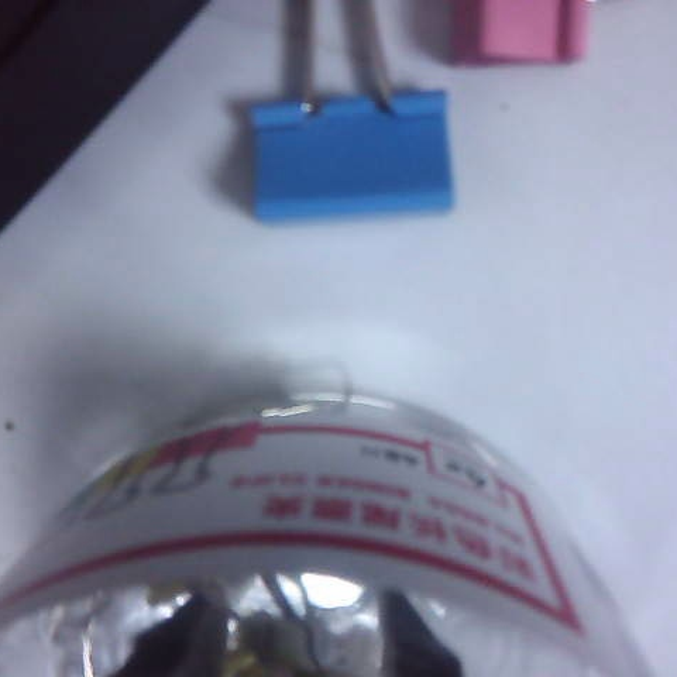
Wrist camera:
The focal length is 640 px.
The lateral move that lines the hand up with the pink clip is 2.4 cm right.
The approach depth from the fingertips to the pink clip is about 1.6 cm.
In the gripper frame, the vertical correction needed to align with the pink clip is 7.4 cm up.
